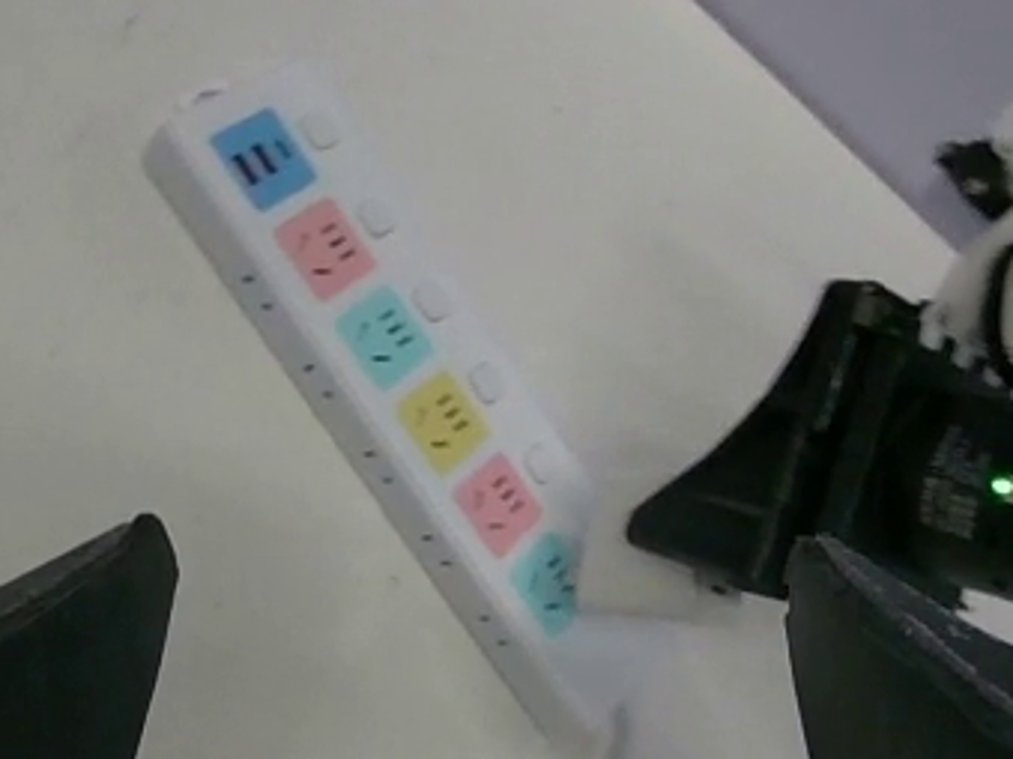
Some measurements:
Q: From this photo, how wide is the white power strip? Roughly is fine.
A: Close to 80 millimeters.
Q: If I'm looking through this camera, how far away is the white power strip? Roughly is fine.
A: Depth: 455 millimeters.
Q: real length of the white power strip? Roughly is fine.
A: I'd say 294 millimeters.
